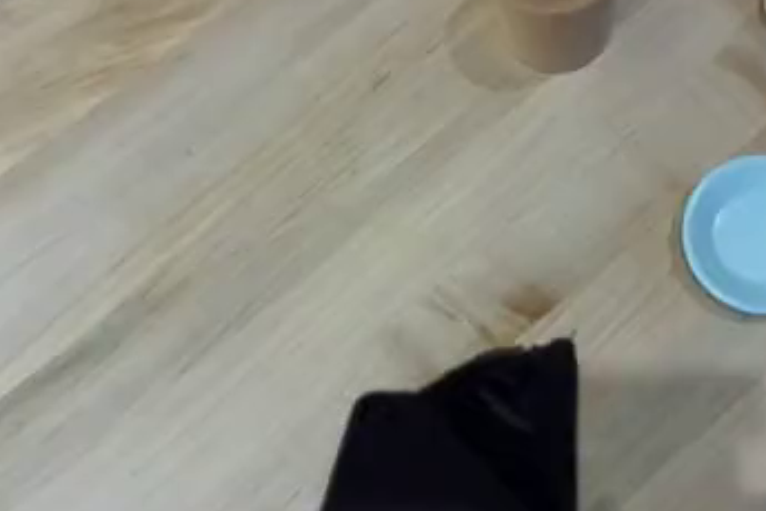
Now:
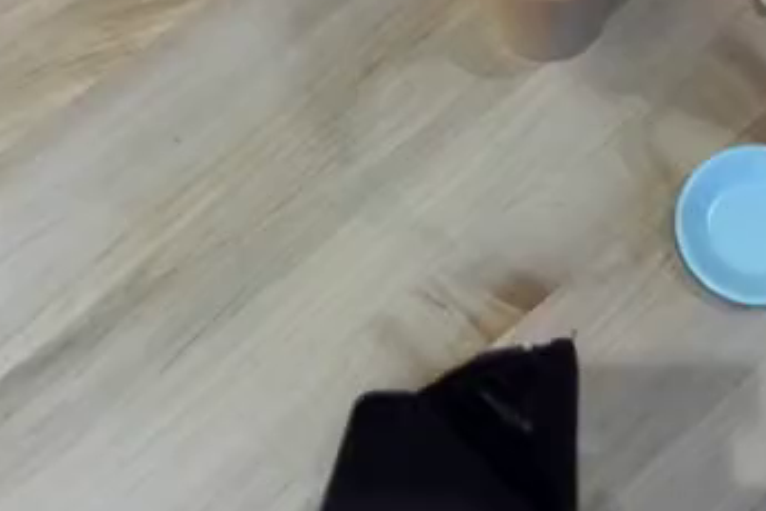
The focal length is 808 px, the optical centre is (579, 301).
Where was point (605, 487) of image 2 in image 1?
[610, 495]
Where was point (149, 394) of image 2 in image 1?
[161, 403]
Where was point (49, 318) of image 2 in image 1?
[63, 328]
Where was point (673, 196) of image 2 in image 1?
[681, 205]
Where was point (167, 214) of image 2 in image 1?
[179, 225]
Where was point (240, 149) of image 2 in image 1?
[252, 161]
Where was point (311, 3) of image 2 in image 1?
[322, 17]
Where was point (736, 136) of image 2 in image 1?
[742, 146]
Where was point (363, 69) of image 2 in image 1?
[372, 82]
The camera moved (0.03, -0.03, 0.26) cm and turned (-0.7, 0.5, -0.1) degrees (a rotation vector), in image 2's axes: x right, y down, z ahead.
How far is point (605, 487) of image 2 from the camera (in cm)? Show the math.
In image 1: (610, 495)
Lens distortion: small
Without the rotation = (610, 495) rotated by (0.7, -0.5, 0.1) degrees = (603, 485)
Parallax in x = 603 - 605 = -2 px, too small to triangulate
Depth ≈ 37.6 cm
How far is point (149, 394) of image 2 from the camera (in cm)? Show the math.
In image 1: (161, 403)
Lens distortion: small
Without the rotation = (161, 403) rotated by (0.7, -0.5, 0.1) degrees = (152, 393)
Parallax in x = 152 - 149 = 3 px, too small to triangulate
Depth ≈ 37.7 cm
